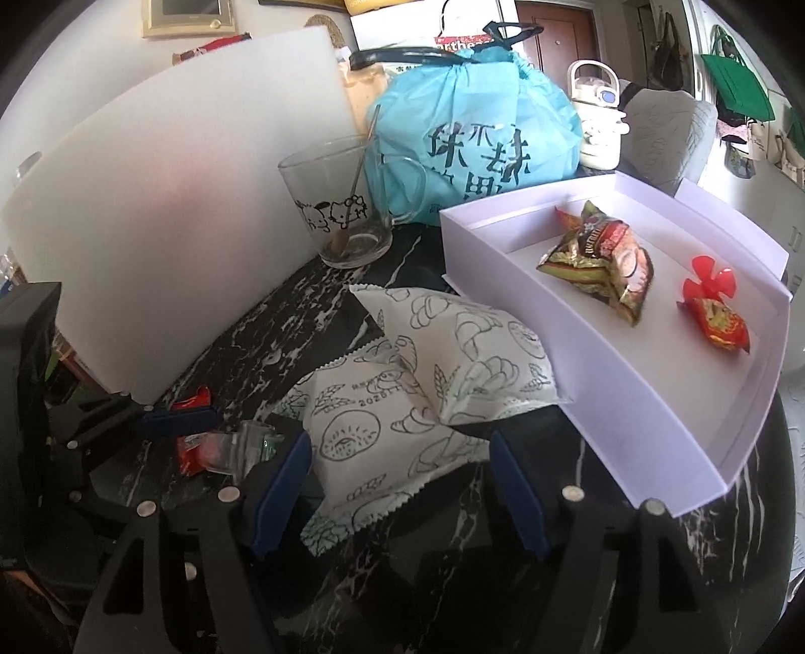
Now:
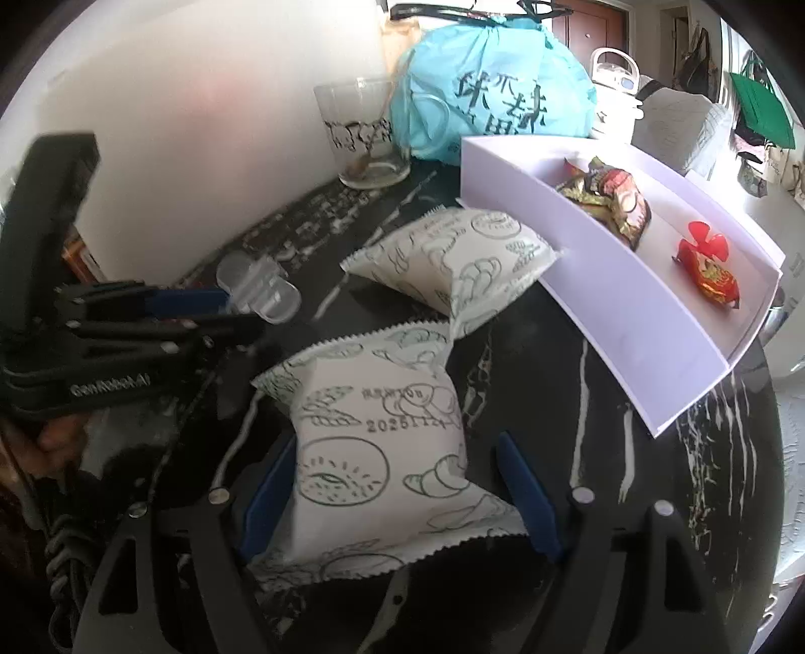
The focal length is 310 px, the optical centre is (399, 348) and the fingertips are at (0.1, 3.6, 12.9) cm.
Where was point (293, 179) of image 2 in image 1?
[273, 264]
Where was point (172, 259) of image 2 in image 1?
[163, 360]
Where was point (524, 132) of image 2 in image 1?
[508, 186]
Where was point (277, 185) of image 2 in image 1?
[258, 273]
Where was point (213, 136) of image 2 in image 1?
[182, 229]
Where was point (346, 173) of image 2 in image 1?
[327, 249]
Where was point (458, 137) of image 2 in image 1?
[438, 200]
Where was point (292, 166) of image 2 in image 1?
[270, 251]
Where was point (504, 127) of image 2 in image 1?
[485, 184]
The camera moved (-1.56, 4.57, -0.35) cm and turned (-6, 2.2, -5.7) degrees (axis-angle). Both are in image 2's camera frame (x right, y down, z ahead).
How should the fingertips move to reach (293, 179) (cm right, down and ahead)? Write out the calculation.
Match in image 1: (273, 264)
Lens distortion: too large to triangulate
Depth ~ 25.9 cm
Right of the camera ~ -10.4 cm
Down from the camera ~ -16.6 cm
Offset = (right, down, depth) - fingertips = (-10.4, -16.6, 25.9) - (0.1, 3.6, 12.9) = (-10.5, -20.2, 13.0) cm
Would the fingertips close on that exact spot? no
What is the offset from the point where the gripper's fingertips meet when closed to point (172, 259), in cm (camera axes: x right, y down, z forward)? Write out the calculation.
Match in image 1: (163, 360)
Lens distortion: too large to triangulate
Depth ~ 21.0 cm
Right of the camera ~ -19.8 cm
Down from the camera ~ -7.8 cm
Offset = (right, down, depth) - fingertips = (-19.8, -7.8, 21.0) - (0.1, 3.6, 12.9) = (-19.9, -11.4, 8.1) cm
Would the fingertips close on that exact spot? no
